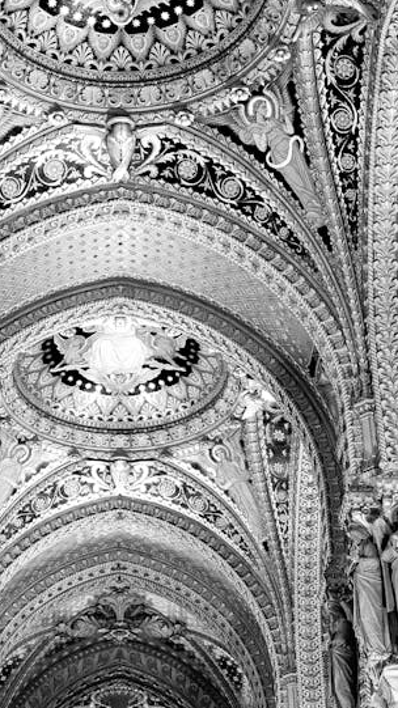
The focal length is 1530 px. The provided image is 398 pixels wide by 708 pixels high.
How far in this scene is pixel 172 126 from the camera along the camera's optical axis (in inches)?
725

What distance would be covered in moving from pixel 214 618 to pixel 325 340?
12.5 meters

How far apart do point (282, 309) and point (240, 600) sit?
9150mm

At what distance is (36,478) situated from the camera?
2589cm

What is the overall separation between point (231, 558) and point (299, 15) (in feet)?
38.7

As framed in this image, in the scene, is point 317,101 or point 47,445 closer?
point 317,101

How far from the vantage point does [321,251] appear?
18010 millimetres

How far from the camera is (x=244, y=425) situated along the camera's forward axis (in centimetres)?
2444

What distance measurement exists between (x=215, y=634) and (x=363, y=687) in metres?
13.7

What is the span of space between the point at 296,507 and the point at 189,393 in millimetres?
2669

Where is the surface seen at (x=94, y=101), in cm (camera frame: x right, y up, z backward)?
(-124, 299, -1821)

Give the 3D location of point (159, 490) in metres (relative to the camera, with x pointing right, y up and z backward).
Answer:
(-0.70, -2.40, -26.88)

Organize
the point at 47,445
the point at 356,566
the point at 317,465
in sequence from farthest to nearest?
the point at 47,445 → the point at 317,465 → the point at 356,566

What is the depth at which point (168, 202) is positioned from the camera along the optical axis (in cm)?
1912

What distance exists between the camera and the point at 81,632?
107ft

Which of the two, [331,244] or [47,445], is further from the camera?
[47,445]

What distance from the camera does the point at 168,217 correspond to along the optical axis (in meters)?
19.2

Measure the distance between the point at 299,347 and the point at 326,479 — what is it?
1931 millimetres

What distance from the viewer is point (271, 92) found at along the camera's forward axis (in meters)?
17.9

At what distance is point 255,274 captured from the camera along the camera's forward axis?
61.0ft

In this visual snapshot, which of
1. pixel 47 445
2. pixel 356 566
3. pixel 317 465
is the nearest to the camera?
pixel 356 566

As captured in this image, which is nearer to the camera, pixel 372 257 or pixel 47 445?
pixel 372 257

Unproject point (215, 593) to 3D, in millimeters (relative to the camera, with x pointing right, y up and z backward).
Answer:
(312, -4556, -28924)
